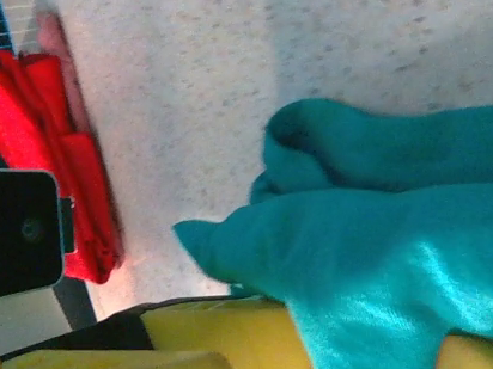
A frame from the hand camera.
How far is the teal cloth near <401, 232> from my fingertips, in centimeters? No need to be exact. around 5 cm
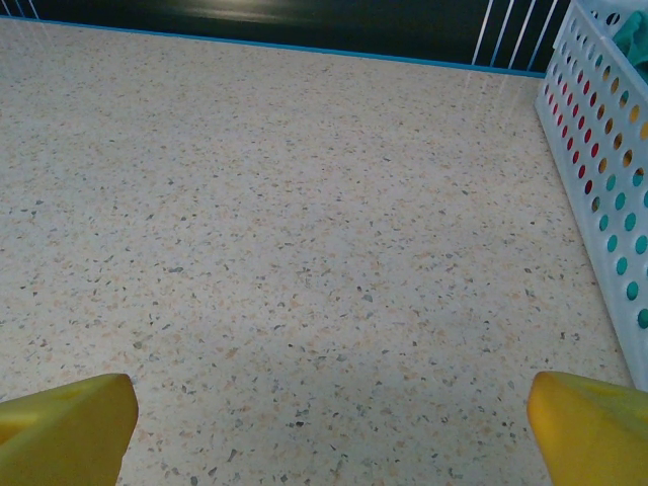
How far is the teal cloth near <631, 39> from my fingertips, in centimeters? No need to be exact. around 31 cm
